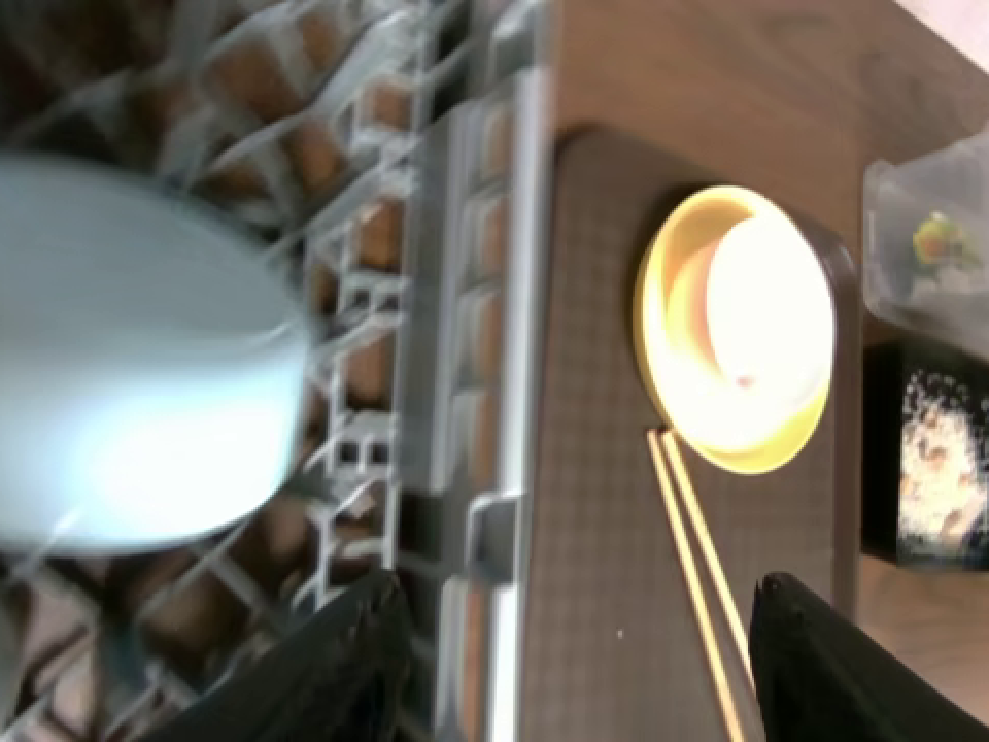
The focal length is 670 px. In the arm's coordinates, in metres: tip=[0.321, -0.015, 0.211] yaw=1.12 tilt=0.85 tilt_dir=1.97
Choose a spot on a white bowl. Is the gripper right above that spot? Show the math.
White bowl: at (110, 330)
Where the gripper would land: (246, 512)
Gap right in the picture ~ -0.054 m
Gap up in the picture ~ 0.049 m
Picture right, in the arm's axes = (cos(yaw), sin(yaw)) = (cos(1.12), sin(1.12)) = (0.436, 0.900)
Picture up, in the arm's axes = (-sin(yaw), cos(yaw)) = (-0.900, 0.436)
Move = gap right * picture right + gap up * picture up = -0.054 * (0.436, 0.900) + 0.049 * (-0.900, 0.436) = (-0.068, -0.027) m
New position = tip + move = (0.321, -0.015) + (-0.068, -0.027) = (0.253, -0.042) m
Distance to move = sqrt((-0.068)**2 + (-0.027)**2) = 0.073 m
Lined up (within 0.02 m)? 0.073 >= 0.02, so no
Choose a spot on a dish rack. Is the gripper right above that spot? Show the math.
Dish rack: at (334, 114)
Where the gripper would land: (246, 512)
Gap right in the picture ~ 0.023 m
Gap up in the picture ~ 0.173 m
Picture right, in the arm's axes = (cos(yaw), sin(yaw)) = (cos(1.12), sin(1.12)) = (0.436, 0.900)
Picture up, in the arm's axes = (-sin(yaw), cos(yaw)) = (-0.900, 0.436)
Move = gap right * picture right + gap up * picture up = 0.023 * (0.436, 0.900) + 0.173 * (-0.900, 0.436) = (-0.146, 0.096) m
New position = tip + move = (0.321, -0.015) + (-0.146, 0.096) = (0.175, 0.081) m
Distance to move = sqrt((-0.146)**2 + 0.096**2) = 0.175 m
Lined up (within 0.02 m)? 0.175 >= 0.02, so no
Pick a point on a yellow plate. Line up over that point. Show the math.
Yellow plate: at (724, 205)
Where the gripper would land: (246, 512)
Gap right in the picture ~ 0.266 m
Gap up in the picture ~ 0.188 m
Picture right, in the arm's axes = (cos(yaw), sin(yaw)) = (cos(1.12), sin(1.12)) = (0.436, 0.900)
Picture up, in the arm's axes = (-sin(yaw), cos(yaw)) = (-0.900, 0.436)
Move = gap right * picture right + gap up * picture up = 0.266 * (0.436, 0.900) + 0.188 * (-0.900, 0.436) = (-0.053, 0.321) m
New position = tip + move = (0.321, -0.015) + (-0.053, 0.321) = (0.268, 0.306) m
Distance to move = sqrt((-0.053)**2 + 0.321**2) = 0.325 m
Already lined up (within 0.02 m)? 0.325 >= 0.02, so no
